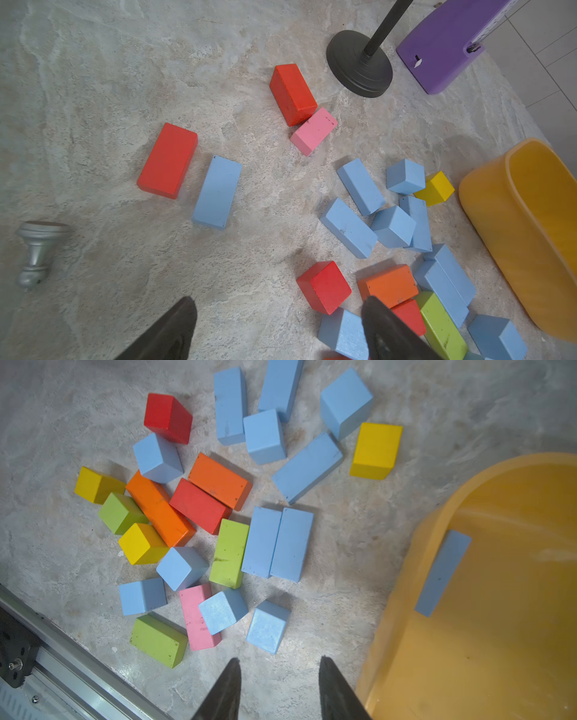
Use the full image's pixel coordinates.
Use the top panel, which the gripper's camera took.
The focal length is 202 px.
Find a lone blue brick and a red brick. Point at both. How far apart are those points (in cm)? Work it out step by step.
Lone blue brick: at (216, 192), depth: about 17.5 cm
Red brick: at (169, 161), depth: about 17.1 cm
Difference in the image plane: about 4.6 cm
Depth difference = 17.5 - 17.1 = 0.4 cm
Straight-line distance = sqrt(difference in the image plane^2 + depth difference^2) = sqrt(4.6^2 + 0.4^2) = 4.6 cm
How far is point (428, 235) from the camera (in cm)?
23.3
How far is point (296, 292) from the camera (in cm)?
18.2
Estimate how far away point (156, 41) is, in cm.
22.0
